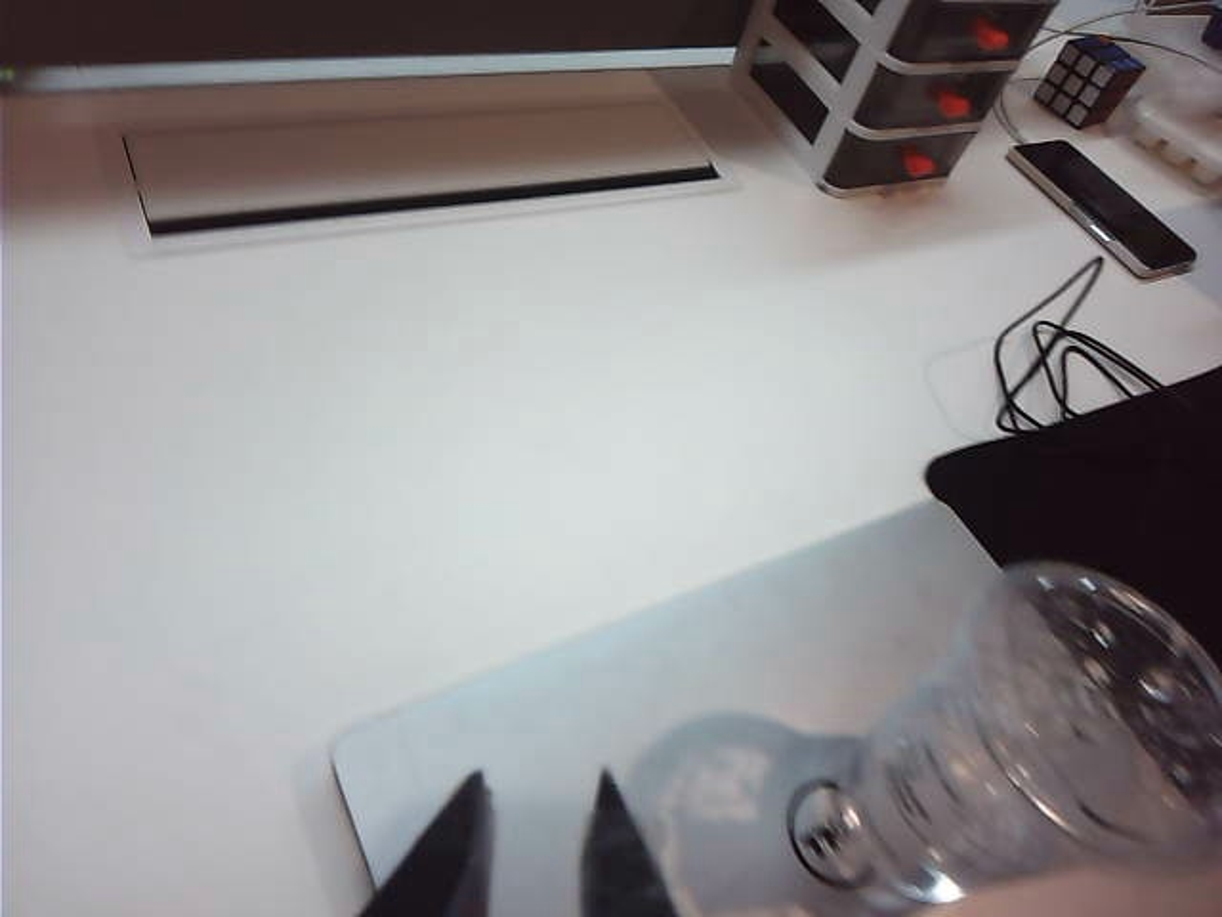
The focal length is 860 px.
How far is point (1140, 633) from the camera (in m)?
0.27
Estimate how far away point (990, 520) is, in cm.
47.5
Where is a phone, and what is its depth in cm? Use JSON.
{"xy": [1106, 182], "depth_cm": 74.0}
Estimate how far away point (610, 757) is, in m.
0.33
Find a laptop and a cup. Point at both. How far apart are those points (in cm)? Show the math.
Laptop: pixel (764, 650), depth ~ 37.6 cm
Cup: pixel (1043, 746), depth ~ 23.7 cm
Difference in the image plane ~ 5.4 cm
Depth difference = 37.6 - 23.7 = 13.9 cm
Distance = sqrt(difference in the image plane**2 + depth difference**2) = sqrt(5.4**2 + 13.9**2) = 14.9 cm
